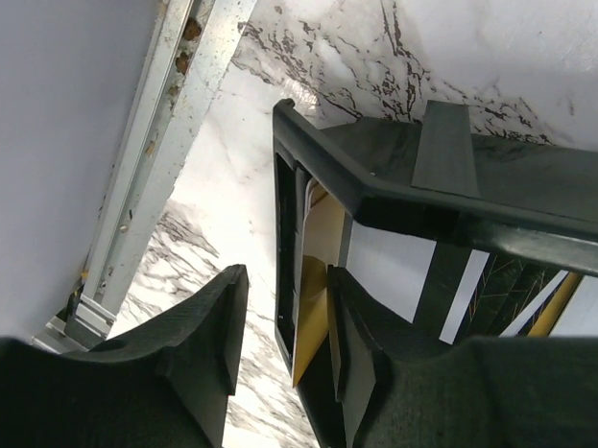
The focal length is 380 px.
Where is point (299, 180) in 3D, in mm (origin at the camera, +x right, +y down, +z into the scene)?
(0, -14, 118)

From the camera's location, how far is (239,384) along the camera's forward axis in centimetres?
29.3

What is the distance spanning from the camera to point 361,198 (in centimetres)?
8.0

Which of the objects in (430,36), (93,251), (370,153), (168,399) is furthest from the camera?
(93,251)

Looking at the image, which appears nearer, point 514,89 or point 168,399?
point 168,399

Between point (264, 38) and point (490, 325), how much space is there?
6.34 inches

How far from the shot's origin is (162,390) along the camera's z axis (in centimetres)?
6.1

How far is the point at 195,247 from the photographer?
0.223 meters

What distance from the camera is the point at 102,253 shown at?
295 millimetres

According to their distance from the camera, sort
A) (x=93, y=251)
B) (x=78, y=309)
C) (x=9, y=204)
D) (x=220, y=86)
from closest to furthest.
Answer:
(x=220, y=86), (x=9, y=204), (x=93, y=251), (x=78, y=309)

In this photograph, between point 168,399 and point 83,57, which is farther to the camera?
point 83,57

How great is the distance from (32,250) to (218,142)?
0.512 ft

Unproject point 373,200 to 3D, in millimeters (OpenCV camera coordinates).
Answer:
(16, -5, 80)

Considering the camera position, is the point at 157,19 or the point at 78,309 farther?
the point at 78,309

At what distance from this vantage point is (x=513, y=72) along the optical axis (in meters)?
0.125

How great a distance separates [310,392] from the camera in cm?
15.4

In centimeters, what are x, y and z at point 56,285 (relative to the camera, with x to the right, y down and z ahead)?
(-20.1, 5.1, 31.0)

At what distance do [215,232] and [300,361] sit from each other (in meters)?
0.090

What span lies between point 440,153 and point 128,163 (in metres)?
0.200

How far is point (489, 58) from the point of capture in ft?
0.410

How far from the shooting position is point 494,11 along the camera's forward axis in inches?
4.63

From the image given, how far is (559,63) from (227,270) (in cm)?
13.0

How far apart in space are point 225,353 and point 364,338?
0.045 m
